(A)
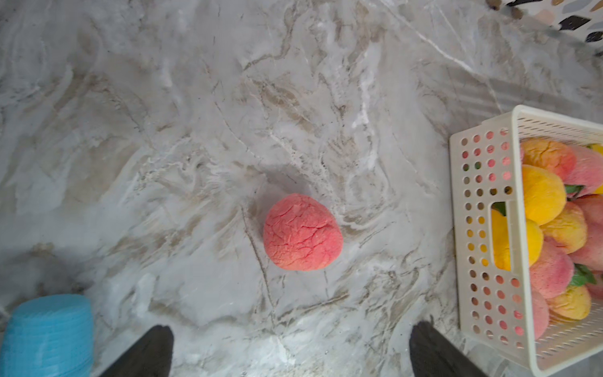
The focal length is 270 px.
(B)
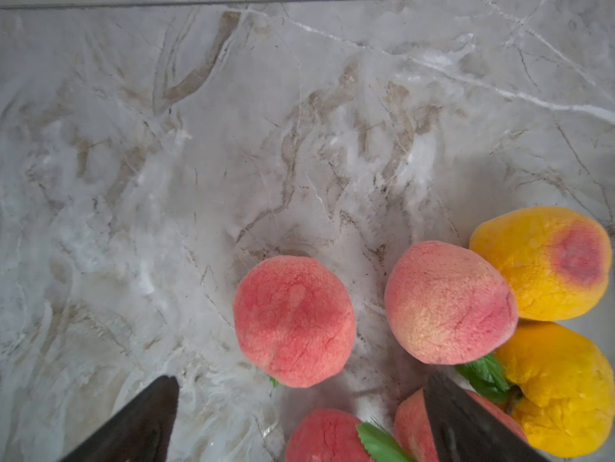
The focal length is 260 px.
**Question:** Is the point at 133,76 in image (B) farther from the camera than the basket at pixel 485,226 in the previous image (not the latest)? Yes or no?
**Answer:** no

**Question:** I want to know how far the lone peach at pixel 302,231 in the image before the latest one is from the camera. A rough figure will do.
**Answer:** 20 centimetres

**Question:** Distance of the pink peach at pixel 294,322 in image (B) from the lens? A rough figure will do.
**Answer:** 13 centimetres

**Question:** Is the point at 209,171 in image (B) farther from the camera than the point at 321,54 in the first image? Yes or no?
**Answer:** no

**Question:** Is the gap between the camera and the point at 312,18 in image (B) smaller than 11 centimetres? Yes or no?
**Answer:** no

